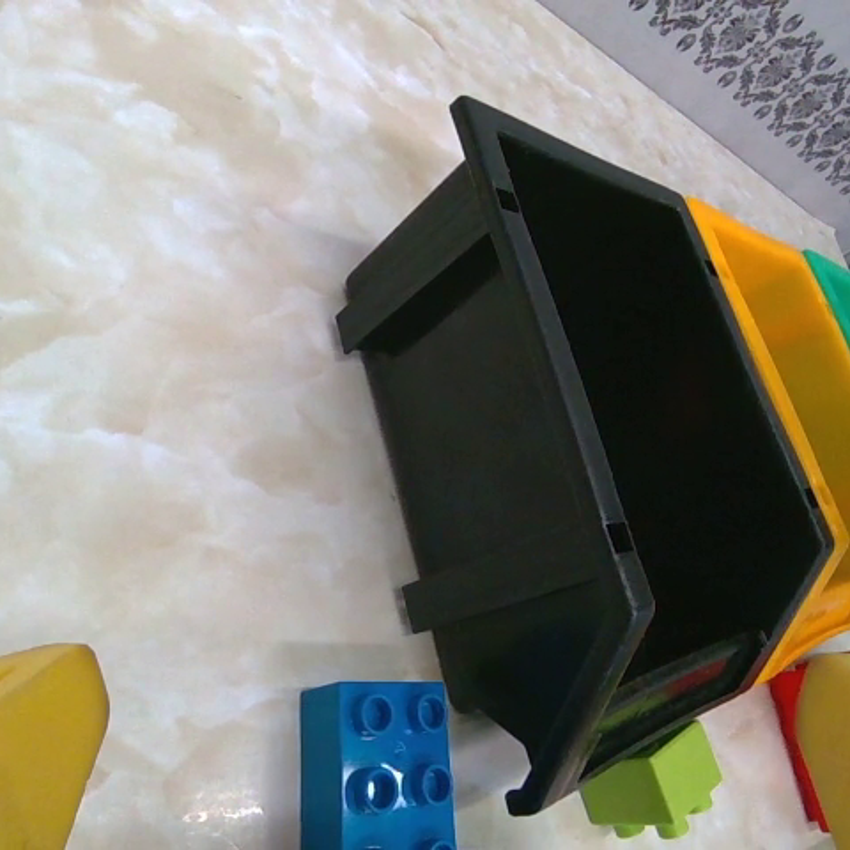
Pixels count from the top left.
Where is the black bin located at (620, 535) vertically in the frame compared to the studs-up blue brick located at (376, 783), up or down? up
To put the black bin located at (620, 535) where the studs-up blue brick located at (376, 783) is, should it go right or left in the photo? left
